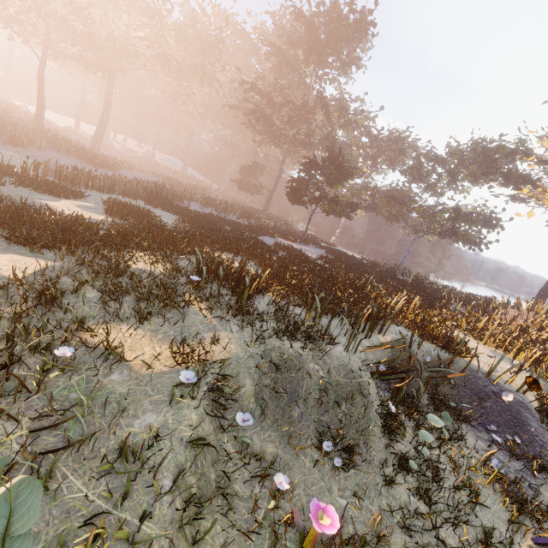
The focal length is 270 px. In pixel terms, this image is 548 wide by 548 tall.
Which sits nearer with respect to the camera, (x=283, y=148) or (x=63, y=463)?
(x=63, y=463)

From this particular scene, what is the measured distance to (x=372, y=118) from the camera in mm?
36000

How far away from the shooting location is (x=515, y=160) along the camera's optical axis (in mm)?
28250

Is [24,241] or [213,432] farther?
[24,241]

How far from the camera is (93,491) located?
2531mm

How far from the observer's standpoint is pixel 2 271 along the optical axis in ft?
17.7

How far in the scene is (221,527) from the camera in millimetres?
3322

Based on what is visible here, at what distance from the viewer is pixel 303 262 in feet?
54.6

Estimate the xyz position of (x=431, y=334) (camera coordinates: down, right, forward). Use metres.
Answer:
(2.38, 6.22, 10.78)

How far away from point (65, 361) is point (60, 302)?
5.14 ft

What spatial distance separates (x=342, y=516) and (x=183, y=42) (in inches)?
2098

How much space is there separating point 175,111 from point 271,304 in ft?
230

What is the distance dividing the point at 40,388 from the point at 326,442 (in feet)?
14.8

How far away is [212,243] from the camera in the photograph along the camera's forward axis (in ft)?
43.0

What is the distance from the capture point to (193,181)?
183 feet

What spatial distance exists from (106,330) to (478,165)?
41.9 metres

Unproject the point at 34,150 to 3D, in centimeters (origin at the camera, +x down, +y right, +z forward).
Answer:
(-1089, -2106, 2411)

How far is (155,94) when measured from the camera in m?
58.5

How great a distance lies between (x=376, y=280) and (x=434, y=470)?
14.7 meters

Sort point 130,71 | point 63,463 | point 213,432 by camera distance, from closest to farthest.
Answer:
point 63,463 → point 213,432 → point 130,71

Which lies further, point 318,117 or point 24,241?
point 318,117

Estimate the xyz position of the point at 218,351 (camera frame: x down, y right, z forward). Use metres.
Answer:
(1.49, -1.06, 5.26)

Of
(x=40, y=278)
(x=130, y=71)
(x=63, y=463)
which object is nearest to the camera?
(x=63, y=463)
